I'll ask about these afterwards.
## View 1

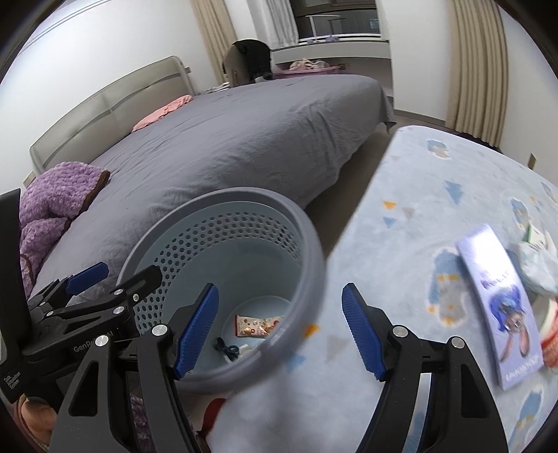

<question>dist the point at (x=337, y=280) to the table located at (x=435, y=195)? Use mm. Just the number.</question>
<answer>190</answer>
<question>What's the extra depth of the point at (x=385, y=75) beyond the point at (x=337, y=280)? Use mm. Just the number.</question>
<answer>1422</answer>
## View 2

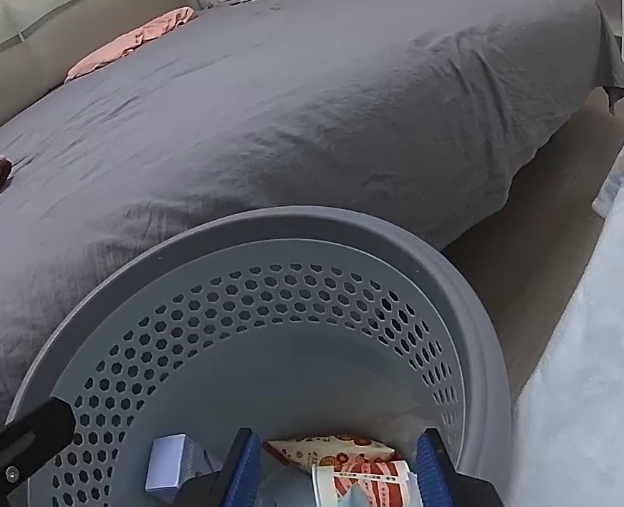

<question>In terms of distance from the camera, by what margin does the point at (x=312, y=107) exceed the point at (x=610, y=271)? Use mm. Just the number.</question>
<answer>231</answer>
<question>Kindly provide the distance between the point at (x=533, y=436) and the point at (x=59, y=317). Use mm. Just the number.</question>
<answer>322</answer>
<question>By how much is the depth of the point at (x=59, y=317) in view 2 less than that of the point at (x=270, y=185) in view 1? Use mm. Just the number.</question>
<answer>198</answer>
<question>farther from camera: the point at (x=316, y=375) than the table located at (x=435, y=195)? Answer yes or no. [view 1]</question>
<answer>No</answer>
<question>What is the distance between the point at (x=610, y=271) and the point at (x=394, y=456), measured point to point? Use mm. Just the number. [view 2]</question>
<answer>244</answer>
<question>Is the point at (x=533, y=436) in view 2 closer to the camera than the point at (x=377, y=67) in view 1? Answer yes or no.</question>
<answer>Yes</answer>
